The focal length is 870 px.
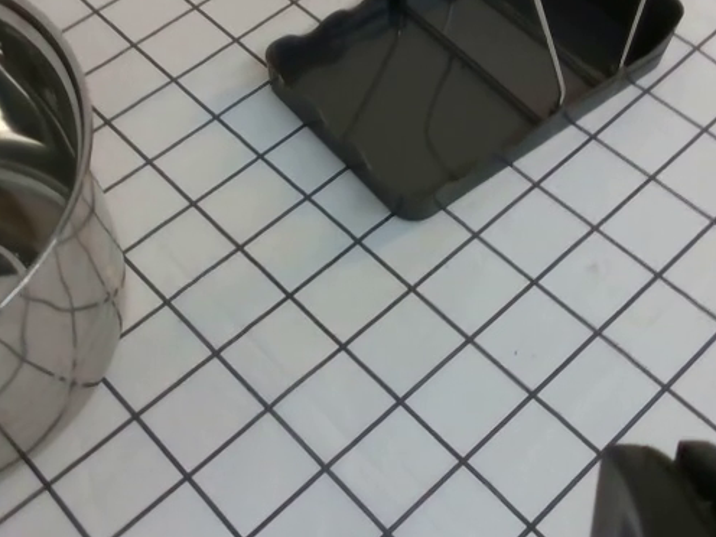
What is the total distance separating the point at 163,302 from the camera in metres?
0.449

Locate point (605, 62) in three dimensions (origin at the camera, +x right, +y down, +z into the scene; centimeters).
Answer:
(14.8, -12.3, 53.5)

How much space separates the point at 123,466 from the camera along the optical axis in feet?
1.316

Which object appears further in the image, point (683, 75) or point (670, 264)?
point (683, 75)

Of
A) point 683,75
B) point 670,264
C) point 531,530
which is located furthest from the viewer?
point 683,75

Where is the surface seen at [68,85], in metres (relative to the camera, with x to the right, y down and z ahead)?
(-0.121, -0.077, 0.365)

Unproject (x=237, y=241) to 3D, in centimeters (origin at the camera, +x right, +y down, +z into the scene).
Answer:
(-6.5, -1.5, 46.9)

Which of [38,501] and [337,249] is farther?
[337,249]

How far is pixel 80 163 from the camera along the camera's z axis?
0.330 metres

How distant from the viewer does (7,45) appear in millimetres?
403

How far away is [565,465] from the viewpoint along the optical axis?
15.82 inches

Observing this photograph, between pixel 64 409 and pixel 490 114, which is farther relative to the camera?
pixel 490 114

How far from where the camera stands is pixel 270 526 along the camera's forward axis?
0.386 metres

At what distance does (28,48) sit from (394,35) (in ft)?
0.782

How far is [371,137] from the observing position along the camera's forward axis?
0.507 meters

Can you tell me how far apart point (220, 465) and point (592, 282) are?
209 mm

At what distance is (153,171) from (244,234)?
7.1 cm

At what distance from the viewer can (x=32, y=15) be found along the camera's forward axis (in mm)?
379

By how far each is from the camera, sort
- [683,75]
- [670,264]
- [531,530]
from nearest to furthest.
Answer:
[531,530]
[670,264]
[683,75]

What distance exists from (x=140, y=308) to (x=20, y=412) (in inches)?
3.80

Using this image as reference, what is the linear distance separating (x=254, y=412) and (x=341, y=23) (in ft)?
0.845

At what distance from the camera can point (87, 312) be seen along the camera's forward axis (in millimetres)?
376

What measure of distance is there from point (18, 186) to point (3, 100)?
0.177ft
